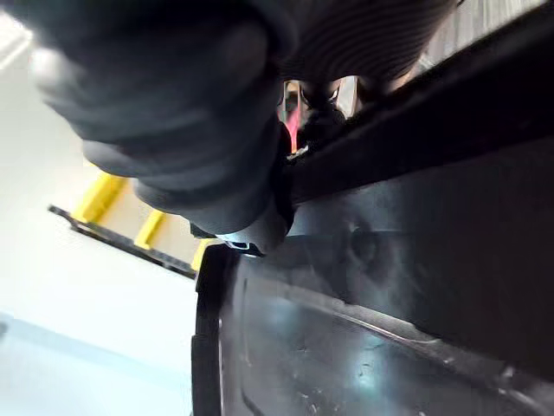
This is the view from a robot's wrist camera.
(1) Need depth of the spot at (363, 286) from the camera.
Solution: around 9.9 cm
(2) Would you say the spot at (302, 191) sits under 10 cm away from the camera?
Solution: yes
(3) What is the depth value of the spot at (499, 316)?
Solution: around 6.8 cm
